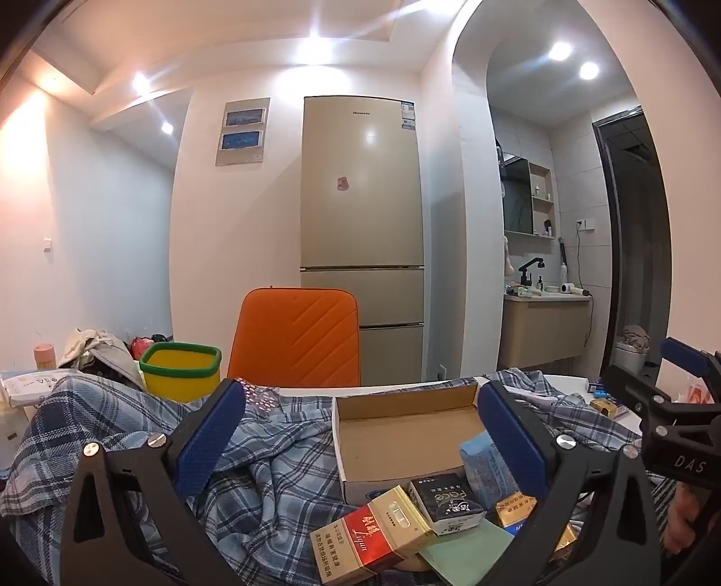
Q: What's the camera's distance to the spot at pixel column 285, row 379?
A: 695mm
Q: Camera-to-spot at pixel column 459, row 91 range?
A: 1152mm
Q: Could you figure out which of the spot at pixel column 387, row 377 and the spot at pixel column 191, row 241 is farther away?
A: The spot at pixel column 191, row 241
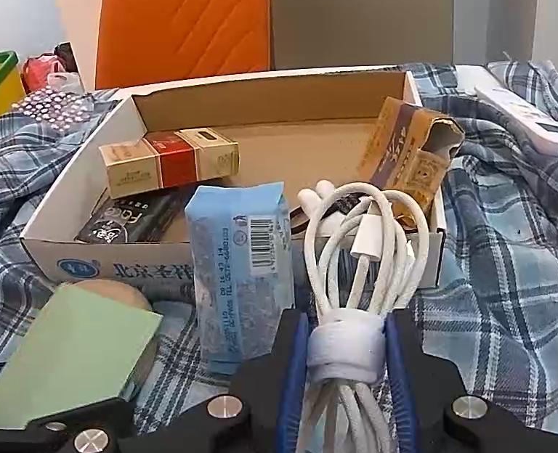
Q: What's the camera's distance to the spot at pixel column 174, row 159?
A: 275mm
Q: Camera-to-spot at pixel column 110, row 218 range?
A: 268mm
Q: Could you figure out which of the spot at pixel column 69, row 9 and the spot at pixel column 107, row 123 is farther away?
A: The spot at pixel column 69, row 9
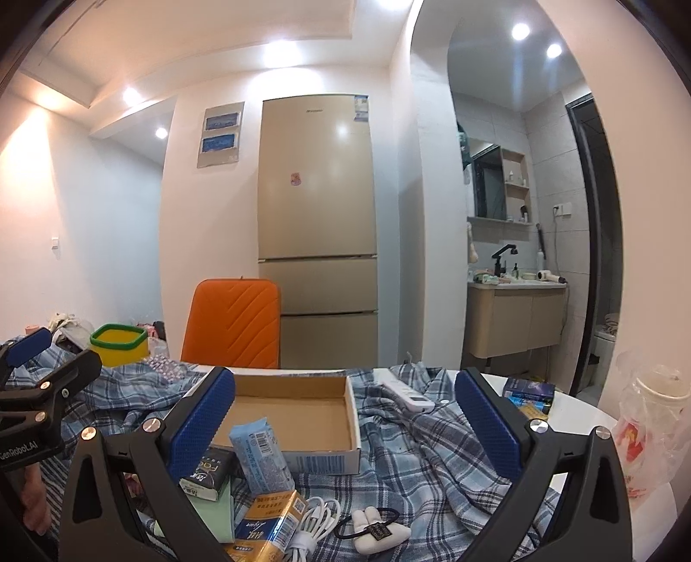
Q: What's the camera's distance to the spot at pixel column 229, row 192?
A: 1541mm
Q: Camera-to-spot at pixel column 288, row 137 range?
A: 1050mm
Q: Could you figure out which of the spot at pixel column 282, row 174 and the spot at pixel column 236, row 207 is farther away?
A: The spot at pixel column 236, row 207
